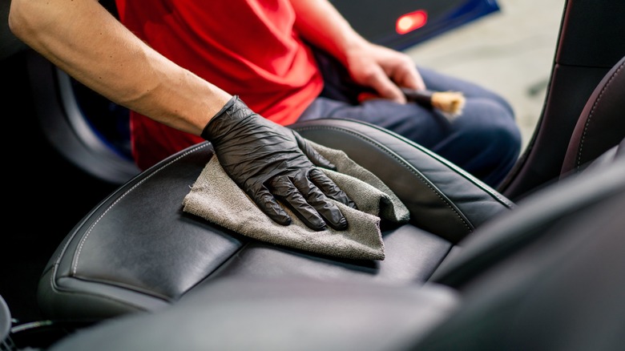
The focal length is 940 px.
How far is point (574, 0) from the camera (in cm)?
131.8
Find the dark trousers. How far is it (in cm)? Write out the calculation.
Location: (430, 127)
Opposite edges: (323, 92), (520, 145)
Size in the image = √((520 - 323)² + (145 - 92)²) = 204 px
Actual size ≈ 33.2 cm
Depth = focal length · actual size / size in the image = 940 · 33.2 / 204 = 153.0 cm
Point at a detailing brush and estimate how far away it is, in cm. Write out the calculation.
Location: (438, 101)
Opposite edges: (401, 90), (463, 106)
Size in the image = √((463 - 401)² + (106 - 90)²) = 64 px
Actual size ≈ 10.2 cm
Depth = focal length · actual size / size in the image = 940 · 10.2 / 64 = 149.8 cm
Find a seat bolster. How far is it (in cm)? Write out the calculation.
Location: (413, 176)
Opposite edges: (296, 123), (488, 219)
Size in the image = √((488 - 296)² + (219 - 123)²) = 215 px
Actual size ≈ 29.2 cm
Depth = focal length · actual size / size in the image = 940 · 29.2 / 215 = 127.7 cm
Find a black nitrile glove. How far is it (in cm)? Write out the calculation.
Location: (276, 167)
Opposite edges: (215, 115), (346, 227)
Size in the image = √((346 - 215)² + (227 - 115)²) = 172 px
Actual size ≈ 23.2 cm
Depth = focal length · actual size / size in the image = 940 · 23.2 / 172 = 126.8 cm
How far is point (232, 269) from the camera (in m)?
1.149
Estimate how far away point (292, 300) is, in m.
0.778
